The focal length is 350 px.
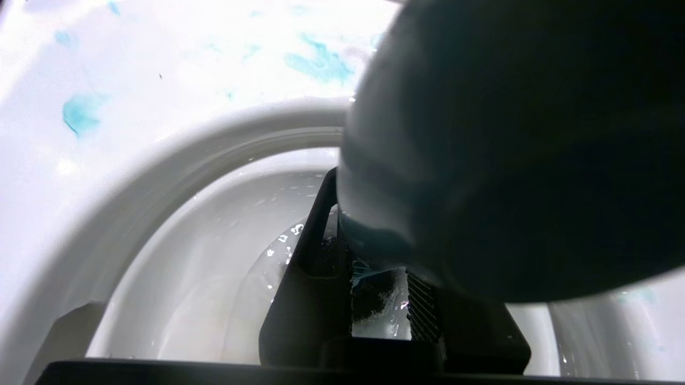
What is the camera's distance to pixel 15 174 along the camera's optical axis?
0.527ft

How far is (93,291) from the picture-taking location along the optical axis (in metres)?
0.192

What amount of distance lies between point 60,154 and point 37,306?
0.238 ft

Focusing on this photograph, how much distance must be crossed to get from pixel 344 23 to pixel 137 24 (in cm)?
10.1

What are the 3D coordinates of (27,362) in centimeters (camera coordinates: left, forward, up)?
(15.1, 16.1, -8.3)

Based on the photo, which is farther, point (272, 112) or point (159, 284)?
point (159, 284)

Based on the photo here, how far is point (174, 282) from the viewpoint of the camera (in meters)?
0.244

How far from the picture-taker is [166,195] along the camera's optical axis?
0.635 feet

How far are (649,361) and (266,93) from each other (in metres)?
0.223

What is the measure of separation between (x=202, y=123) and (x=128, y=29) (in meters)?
0.058

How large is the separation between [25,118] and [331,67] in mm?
149

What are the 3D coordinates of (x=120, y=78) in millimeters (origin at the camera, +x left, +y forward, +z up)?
(109, 166, 53)

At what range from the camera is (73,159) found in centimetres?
16.3

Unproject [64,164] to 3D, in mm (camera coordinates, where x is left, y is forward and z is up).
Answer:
(133, 162, 11)

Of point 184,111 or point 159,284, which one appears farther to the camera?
point 159,284

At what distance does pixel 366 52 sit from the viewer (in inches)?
6.54

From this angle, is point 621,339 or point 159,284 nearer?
point 621,339

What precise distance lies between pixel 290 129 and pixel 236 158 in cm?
4.0

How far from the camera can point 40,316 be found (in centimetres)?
16.2

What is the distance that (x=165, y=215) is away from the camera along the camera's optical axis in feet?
0.682

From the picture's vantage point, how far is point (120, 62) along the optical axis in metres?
0.166
